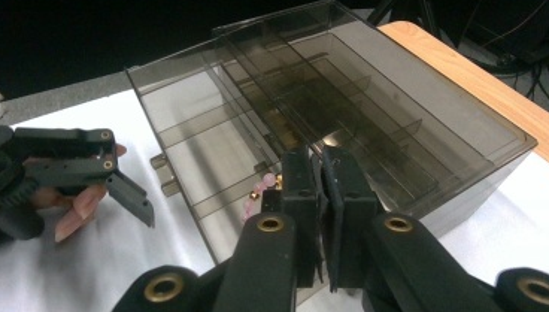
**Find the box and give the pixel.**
<385, 105>

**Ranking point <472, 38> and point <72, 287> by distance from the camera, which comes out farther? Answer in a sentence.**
Comparing point <472, 38> with point <72, 287>, the object at greater depth is point <472, 38>.

